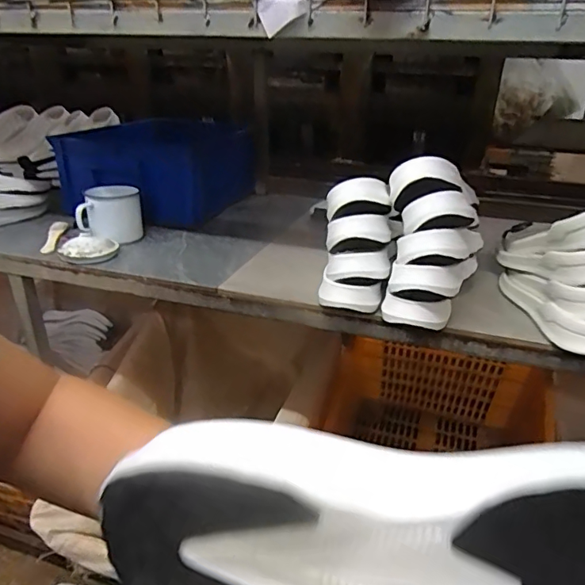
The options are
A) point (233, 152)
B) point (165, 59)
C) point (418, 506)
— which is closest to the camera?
point (418, 506)

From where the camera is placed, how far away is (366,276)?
675 mm

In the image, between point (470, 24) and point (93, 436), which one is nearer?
point (93, 436)

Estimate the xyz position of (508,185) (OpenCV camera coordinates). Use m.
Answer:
(0.956, -0.475, 2.174)

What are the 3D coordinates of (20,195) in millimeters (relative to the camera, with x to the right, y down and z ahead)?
(-567, -202, 1023)

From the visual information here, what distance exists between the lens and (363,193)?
0.670 m

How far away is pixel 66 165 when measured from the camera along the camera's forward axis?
105.6 cm

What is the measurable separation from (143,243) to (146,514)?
2.660 ft

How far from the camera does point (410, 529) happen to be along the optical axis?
7.95 inches

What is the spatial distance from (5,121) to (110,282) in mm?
965

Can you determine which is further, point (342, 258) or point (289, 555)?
point (342, 258)

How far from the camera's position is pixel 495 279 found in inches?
32.58

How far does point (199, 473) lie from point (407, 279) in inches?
18.90

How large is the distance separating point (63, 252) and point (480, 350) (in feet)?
2.298

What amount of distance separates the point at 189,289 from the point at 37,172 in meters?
0.748

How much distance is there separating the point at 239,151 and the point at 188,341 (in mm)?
539

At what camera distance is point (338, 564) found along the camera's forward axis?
0.705 ft

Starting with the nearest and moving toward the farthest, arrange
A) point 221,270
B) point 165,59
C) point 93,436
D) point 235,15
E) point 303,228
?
1. point 93,436
2. point 235,15
3. point 221,270
4. point 303,228
5. point 165,59

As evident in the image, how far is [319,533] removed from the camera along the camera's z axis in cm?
20.8

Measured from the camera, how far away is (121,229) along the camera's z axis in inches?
37.33

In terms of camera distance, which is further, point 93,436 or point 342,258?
point 342,258

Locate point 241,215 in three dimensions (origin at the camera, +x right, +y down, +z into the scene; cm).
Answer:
(-12.1, -18.3, 116.6)

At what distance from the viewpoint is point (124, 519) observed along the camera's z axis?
219mm
